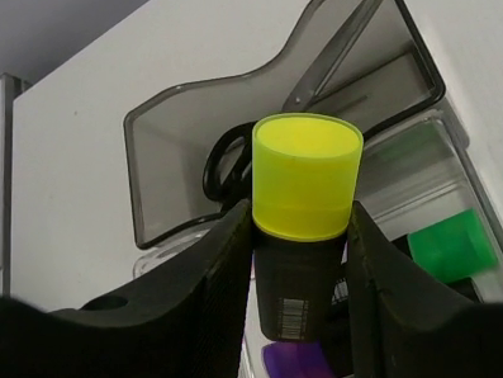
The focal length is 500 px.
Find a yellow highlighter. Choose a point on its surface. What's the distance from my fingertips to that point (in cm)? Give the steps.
Where the fingertips would meet: at (301, 214), depth ≈ 14.9 cm
Yellow highlighter: at (305, 154), depth ≈ 11.2 cm
Forward = object depth - fingertip depth = 11.2 - 14.9 = -3.7 cm
Right of the fingertips ≈ 0.3 cm
Down from the fingertips ≈ -1.8 cm
Total distance = sqrt(forward^2 + right^2 + down^2) = sqrt((-3.7)^2 + 0.3^2 + (-1.8)^2) = 4.1 cm
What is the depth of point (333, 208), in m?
0.122
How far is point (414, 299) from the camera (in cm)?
7.9
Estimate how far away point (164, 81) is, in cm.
36.4
